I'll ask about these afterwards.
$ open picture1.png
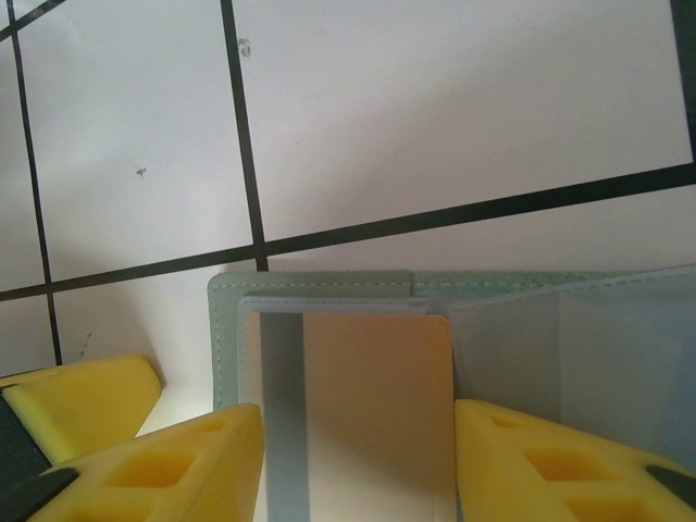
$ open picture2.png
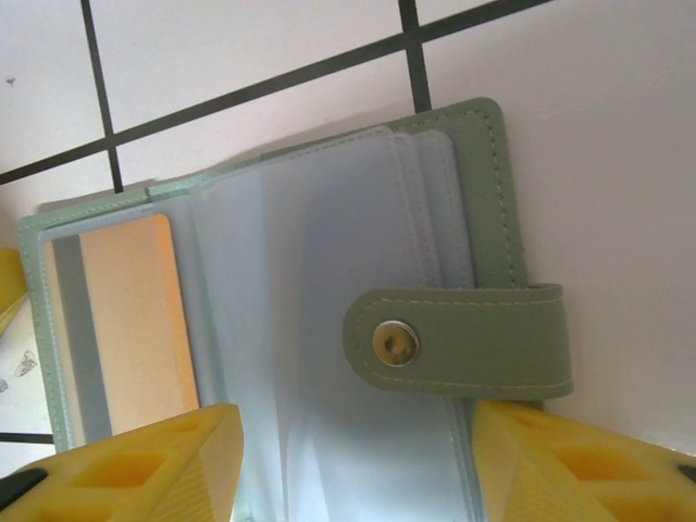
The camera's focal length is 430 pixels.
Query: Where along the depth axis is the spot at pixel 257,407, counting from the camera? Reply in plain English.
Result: The spot at pixel 257,407 appears at a camera distance of 11.6 centimetres.
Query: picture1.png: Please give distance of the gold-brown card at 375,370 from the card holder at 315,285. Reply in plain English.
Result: A straight line from the gold-brown card at 375,370 to the card holder at 315,285 would be 2.7 centimetres long.
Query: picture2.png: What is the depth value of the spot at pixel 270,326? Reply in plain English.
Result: The distance from the camera to the spot at pixel 270,326 is 11.2 centimetres.
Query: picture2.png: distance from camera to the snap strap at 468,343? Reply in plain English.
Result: From the lens, the snap strap at 468,343 is about 8.2 centimetres away.
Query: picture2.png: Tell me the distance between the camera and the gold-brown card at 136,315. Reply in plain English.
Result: From the lens, the gold-brown card at 136,315 is about 12.7 centimetres away.
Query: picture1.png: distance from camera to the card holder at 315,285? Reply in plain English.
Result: The estimated depth of the card holder at 315,285 from the camera is 11.2 centimetres.
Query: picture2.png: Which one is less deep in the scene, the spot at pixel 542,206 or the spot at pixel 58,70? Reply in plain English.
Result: For the spot at pixel 542,206 versus the spot at pixel 58,70, closer to the camera is the spot at pixel 542,206.
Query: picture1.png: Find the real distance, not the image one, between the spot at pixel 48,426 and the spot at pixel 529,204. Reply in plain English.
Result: The actual distance between the spot at pixel 48,426 and the spot at pixel 529,204 is close to 12.3 centimetres.
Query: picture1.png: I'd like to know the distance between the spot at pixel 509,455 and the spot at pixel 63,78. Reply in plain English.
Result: In the real scene, the spot at pixel 509,455 and the spot at pixel 63,78 are separated by 18.0 centimetres, point to point.
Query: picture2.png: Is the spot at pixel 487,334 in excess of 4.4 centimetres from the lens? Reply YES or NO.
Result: YES
